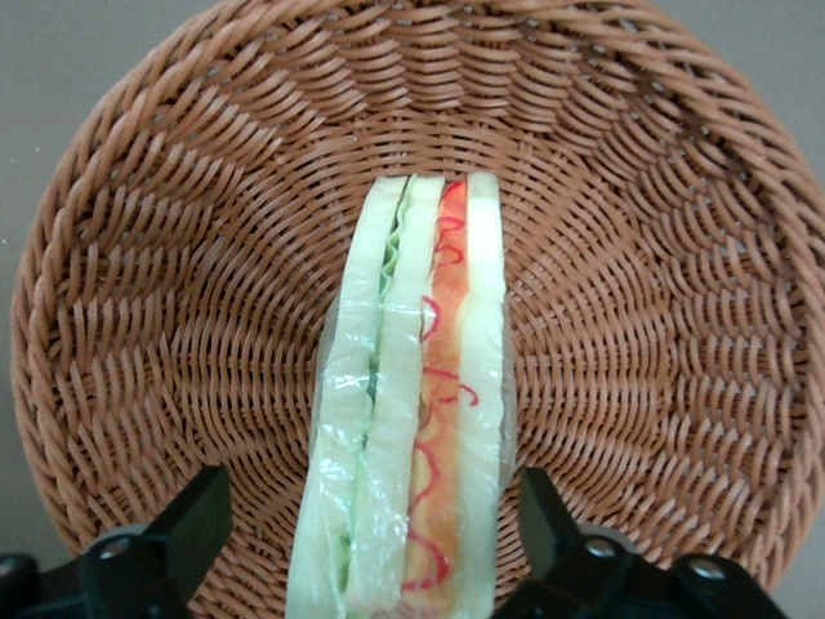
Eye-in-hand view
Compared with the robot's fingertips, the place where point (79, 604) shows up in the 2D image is lower.
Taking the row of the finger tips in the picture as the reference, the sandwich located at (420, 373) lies above it.
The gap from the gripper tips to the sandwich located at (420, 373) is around 4.8 centimeters.
